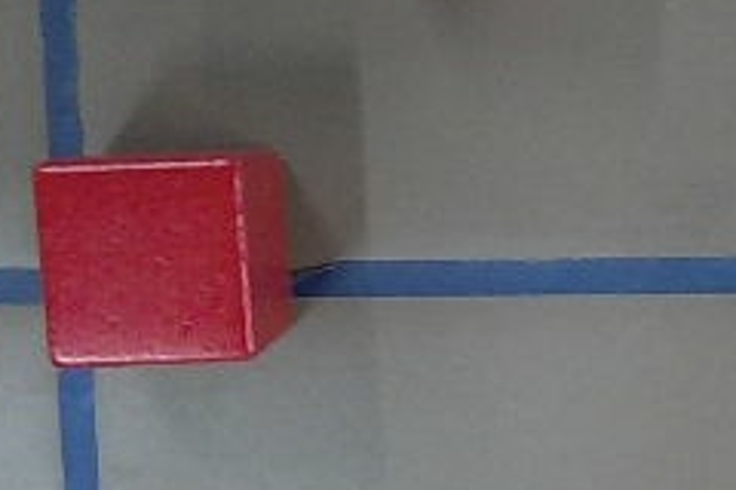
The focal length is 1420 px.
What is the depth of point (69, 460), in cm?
39.1
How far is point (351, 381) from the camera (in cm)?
38.7
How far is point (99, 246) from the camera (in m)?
0.332
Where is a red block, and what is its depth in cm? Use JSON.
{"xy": [164, 252], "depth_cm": 33.2}
